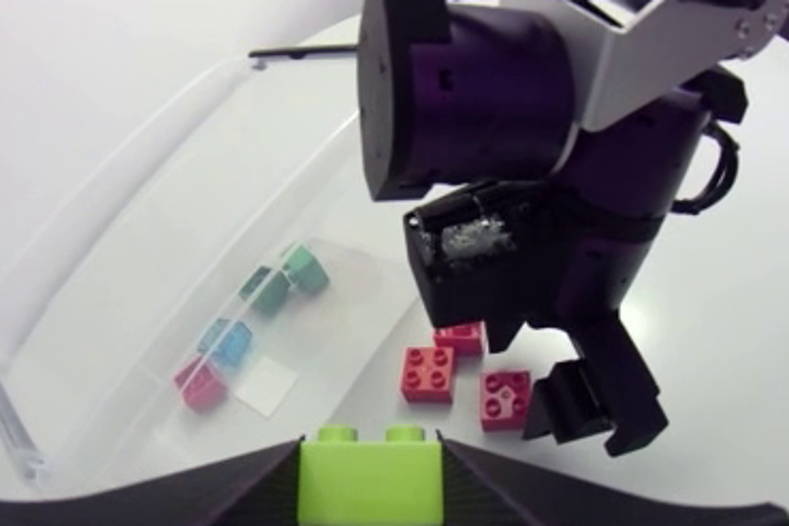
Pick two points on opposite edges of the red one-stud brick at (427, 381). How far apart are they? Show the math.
True size ≈ 3.5 cm
Edges: (427, 348), (427, 401)
Apparent size = 401 - 348 = 53 px
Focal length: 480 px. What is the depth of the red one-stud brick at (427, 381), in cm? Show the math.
Distance from the camera = focal length × true size / apparent size = 480 × 3.5 / 53 = 31.7 cm
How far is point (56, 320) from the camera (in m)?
0.51
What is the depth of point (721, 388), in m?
0.25
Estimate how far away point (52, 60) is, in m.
0.45
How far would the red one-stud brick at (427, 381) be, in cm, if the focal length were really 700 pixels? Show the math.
Distance from the camera = focal length × true size / apparent size = 700 × 3.5 / 53 = 46.2 cm
